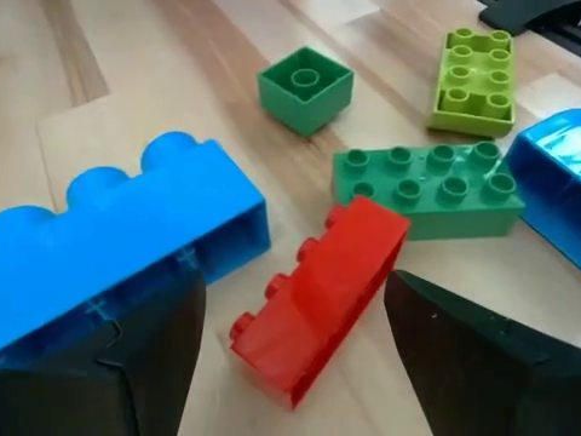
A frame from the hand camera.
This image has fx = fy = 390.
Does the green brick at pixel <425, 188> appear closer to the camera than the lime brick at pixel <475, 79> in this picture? yes
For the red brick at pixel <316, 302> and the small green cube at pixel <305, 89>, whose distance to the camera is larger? The small green cube sits farther back.
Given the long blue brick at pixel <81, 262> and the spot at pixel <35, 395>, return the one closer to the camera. The spot at pixel <35, 395>, I think.
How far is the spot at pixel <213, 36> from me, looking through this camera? It's about 24.6 cm away.
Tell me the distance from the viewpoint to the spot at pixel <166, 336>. The spot at pixel <166, 336> sits about 7.2 cm away.
